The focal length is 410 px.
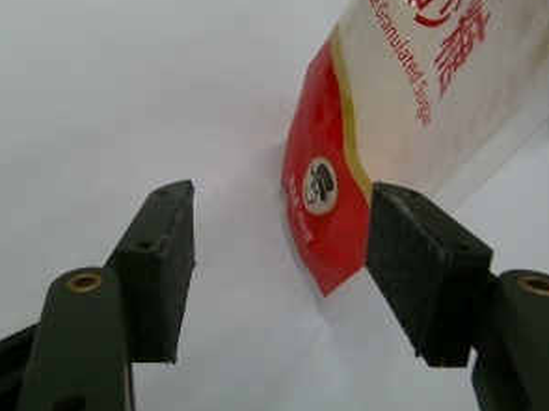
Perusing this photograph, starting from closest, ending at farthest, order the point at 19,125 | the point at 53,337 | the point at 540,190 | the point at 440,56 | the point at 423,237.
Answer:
the point at 53,337, the point at 423,237, the point at 440,56, the point at 19,125, the point at 540,190

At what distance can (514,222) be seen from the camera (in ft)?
0.80

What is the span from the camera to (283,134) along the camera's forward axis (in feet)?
0.74

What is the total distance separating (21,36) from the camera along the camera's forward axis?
20.4 centimetres

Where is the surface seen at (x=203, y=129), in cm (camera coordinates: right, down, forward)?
(-3.7, -4.0, 20.9)

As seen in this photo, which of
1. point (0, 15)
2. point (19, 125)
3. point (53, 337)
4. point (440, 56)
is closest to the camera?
point (53, 337)

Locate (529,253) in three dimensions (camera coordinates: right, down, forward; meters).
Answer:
(0.140, 0.027, 0.233)

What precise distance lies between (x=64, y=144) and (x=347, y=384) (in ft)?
0.53

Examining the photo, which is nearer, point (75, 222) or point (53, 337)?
point (53, 337)

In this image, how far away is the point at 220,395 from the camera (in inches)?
5.74

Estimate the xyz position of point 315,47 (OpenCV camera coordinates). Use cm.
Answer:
(2.7, -10.6, 27.4)

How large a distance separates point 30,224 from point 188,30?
153 mm

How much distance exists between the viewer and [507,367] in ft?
0.22

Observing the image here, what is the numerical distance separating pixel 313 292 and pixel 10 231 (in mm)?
128

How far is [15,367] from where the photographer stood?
0.06 m

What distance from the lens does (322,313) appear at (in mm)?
176

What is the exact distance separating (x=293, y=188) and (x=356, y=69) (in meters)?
0.06

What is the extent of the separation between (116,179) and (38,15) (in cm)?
11.8

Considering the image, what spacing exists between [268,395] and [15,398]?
0.350 feet

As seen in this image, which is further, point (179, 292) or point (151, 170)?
point (151, 170)

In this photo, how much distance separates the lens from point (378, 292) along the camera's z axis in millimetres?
190

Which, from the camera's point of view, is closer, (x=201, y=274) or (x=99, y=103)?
(x=201, y=274)

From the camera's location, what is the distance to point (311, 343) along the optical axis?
0.549ft
